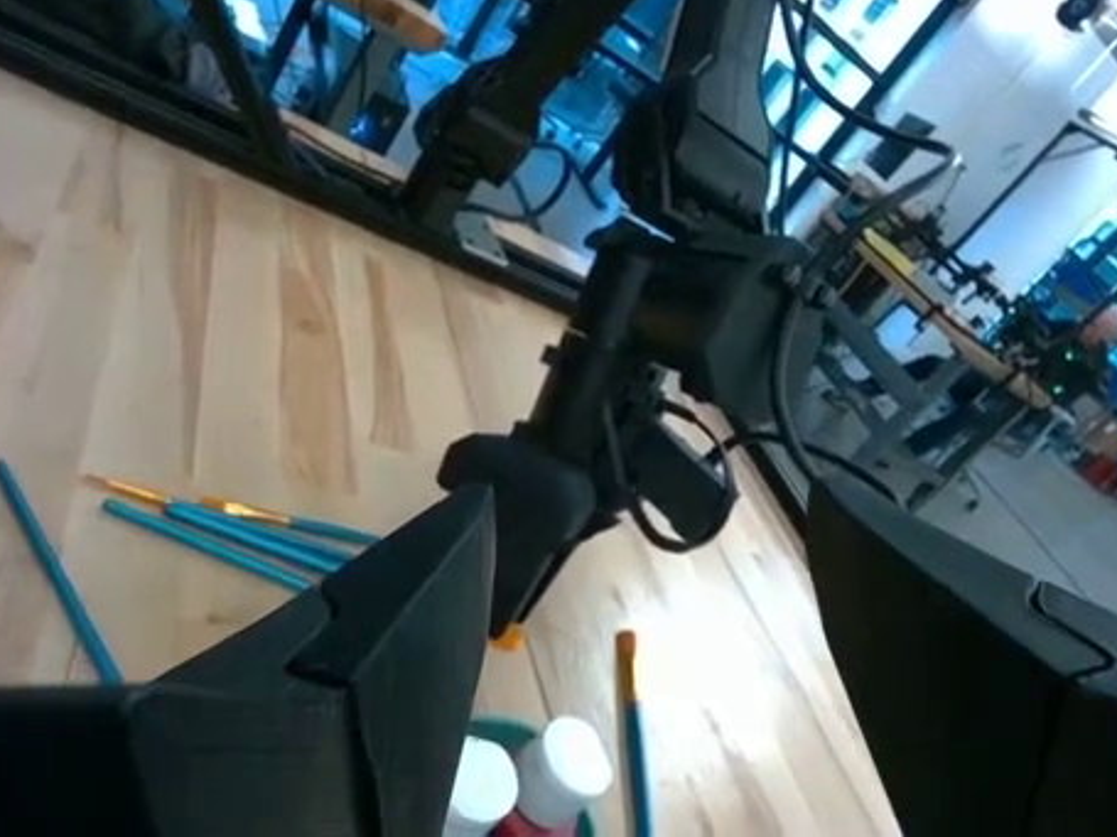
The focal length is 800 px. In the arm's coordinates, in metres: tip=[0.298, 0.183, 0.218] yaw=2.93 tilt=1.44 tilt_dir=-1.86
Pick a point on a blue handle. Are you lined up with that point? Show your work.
Blue handle: pixel (92, 641)
Where the gripper would land, going straight down: below the picture
Offset right in the picture ≈ -0.087 m
Offset up in the picture ≈ 0.119 m
Picture right, in the arm's axes = (cos(yaw), sin(yaw)) = (cos(2.93), sin(2.93)) = (-0.978, 0.210)
Picture up, in the arm's axes = (-sin(yaw), cos(yaw)) = (-0.210, -0.978)
Move = offset right · picture right + offset up · picture up = -0.087 · (-0.978, 0.210) + 0.119 · (-0.210, -0.978) = (0.060, -0.135) m
Target = tip + move = (0.298, 0.183) + (0.060, -0.135) = (0.358, 0.048) m
Length of the move = √(0.060² + (-0.135)²) = 0.148 m
Lined up (within 0.02 m)? 0.148 ≥ 0.02, so no
